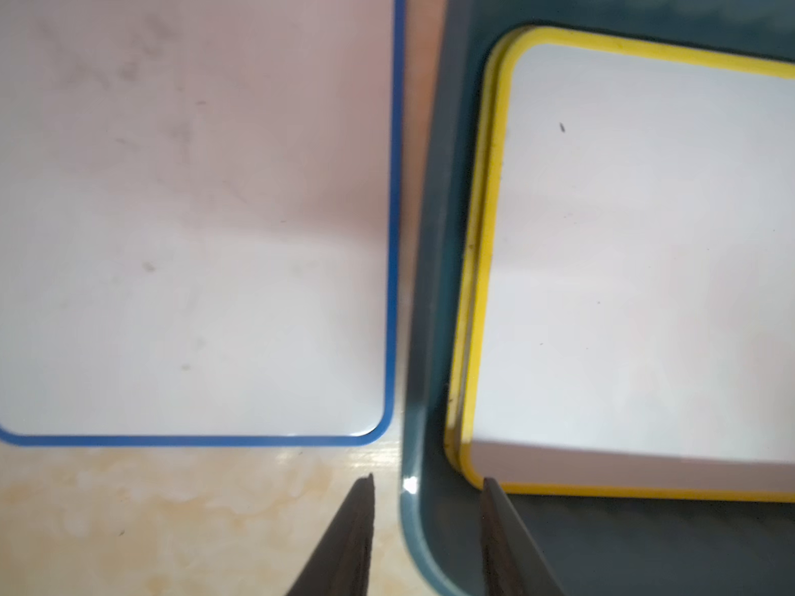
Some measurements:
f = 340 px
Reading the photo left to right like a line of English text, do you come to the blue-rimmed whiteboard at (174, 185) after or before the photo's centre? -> before
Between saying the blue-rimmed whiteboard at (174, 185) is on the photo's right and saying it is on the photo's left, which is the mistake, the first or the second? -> the first
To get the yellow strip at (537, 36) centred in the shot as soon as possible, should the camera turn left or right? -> right
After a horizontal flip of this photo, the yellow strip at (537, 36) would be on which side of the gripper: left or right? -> left
